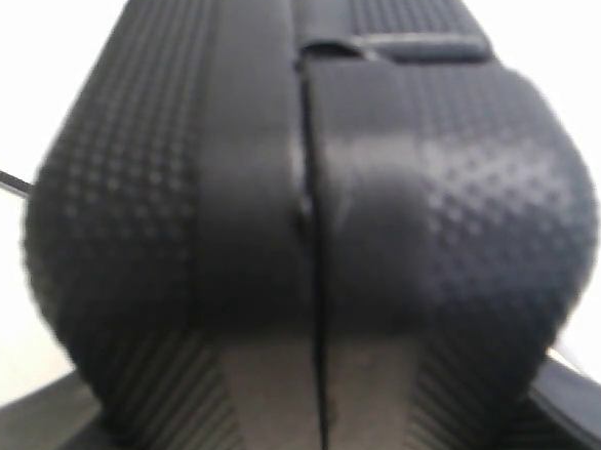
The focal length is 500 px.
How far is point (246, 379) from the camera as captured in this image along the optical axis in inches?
2.40

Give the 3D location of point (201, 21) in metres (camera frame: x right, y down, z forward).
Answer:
(-0.012, -0.025, 0.062)

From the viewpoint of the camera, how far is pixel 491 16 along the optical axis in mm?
336

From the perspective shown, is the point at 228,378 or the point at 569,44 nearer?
the point at 228,378

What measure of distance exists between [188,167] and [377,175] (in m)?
0.02

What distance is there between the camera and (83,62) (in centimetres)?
34.5

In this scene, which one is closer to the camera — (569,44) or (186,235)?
(186,235)

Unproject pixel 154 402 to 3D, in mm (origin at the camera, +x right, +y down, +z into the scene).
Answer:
(-18, 22, 64)

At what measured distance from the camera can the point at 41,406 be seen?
72mm

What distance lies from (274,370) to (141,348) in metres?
0.01

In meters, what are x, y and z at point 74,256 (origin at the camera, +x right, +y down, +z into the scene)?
(-0.022, 0.003, 0.049)

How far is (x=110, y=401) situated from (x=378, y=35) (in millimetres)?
55

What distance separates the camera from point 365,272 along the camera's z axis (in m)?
0.05

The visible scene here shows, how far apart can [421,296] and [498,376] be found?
0.064 feet

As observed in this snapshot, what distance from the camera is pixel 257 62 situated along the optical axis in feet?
0.19

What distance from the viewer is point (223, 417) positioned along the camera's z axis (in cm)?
6.8

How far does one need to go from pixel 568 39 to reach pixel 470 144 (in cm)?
32.0

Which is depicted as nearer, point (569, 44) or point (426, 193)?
point (426, 193)

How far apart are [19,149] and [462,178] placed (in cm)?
28.1

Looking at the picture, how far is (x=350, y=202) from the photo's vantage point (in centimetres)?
4.9

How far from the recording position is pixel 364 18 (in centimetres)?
6.2
